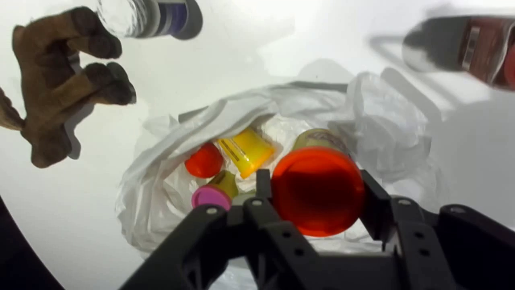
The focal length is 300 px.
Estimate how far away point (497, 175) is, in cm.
29.5
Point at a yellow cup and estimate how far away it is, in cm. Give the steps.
Pixel: (246, 147)
Edges: (231, 159), (262, 138)
Span in the image = √((262 − 231)² + (159 − 138)²) = 37 px
True span ≈ 4.1 cm
Depth = focal length × true span ÷ span in the image = 300 × 4.1 ÷ 37 = 33.2 cm
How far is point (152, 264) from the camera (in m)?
0.09
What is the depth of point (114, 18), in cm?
24.7
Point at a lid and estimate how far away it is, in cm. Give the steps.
Pixel: (317, 181)
Edges: (315, 146), (321, 236)
Span in the image = √((321 − 315)² + (236 − 146)²) = 90 px
True span ≈ 4.7 cm
Depth = focal length × true span ÷ span in the image = 300 × 4.7 ÷ 90 = 15.7 cm
